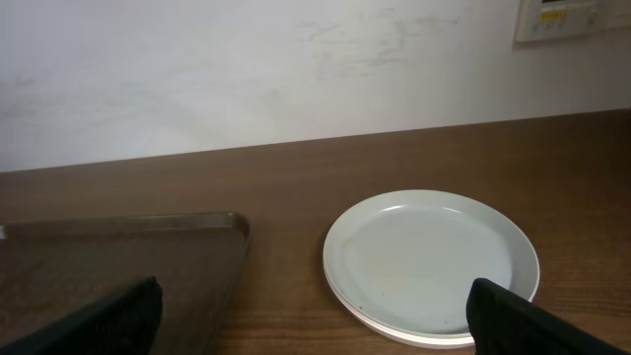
Relative to the camera, pixel (203, 253) sits at a depth of 37.3 centimeters.
Measured from the camera, pixel (216, 257) sits behind pixel (551, 277) by 7.6 centimeters.
Between pixel (551, 277) and pixel (254, 60), the distance is 50.4 centimeters.
